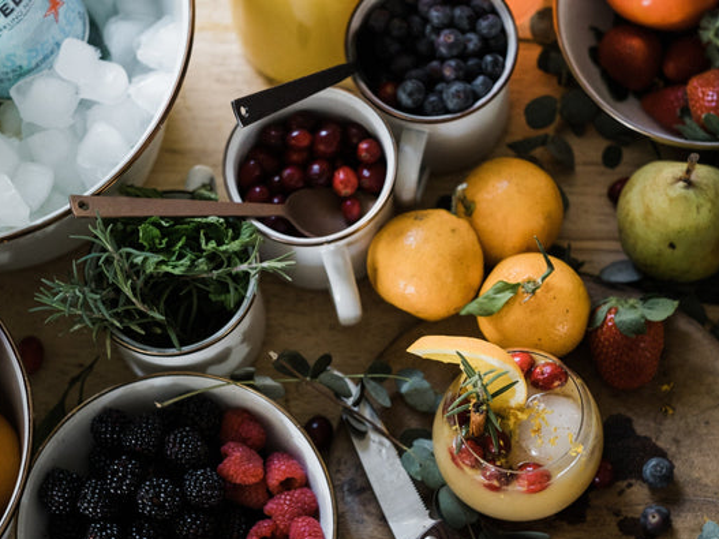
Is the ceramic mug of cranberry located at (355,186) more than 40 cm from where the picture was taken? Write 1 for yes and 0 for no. 1
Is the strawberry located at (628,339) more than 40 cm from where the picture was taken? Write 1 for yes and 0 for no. 1
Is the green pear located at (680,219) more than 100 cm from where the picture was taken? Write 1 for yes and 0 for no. 0
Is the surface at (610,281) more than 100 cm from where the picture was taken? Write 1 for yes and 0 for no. 0
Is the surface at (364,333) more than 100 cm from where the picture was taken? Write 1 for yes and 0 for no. 0
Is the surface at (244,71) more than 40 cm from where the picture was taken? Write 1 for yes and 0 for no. 1
